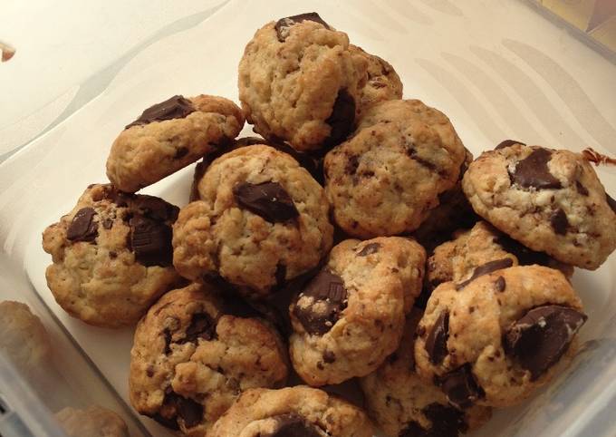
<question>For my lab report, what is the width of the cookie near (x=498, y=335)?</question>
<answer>1.9 in</answer>
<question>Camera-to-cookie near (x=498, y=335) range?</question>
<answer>10.9 in</answer>
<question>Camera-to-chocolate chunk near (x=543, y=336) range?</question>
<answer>10.9 in</answer>
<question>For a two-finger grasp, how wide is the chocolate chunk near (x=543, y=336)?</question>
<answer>0.6 in</answer>
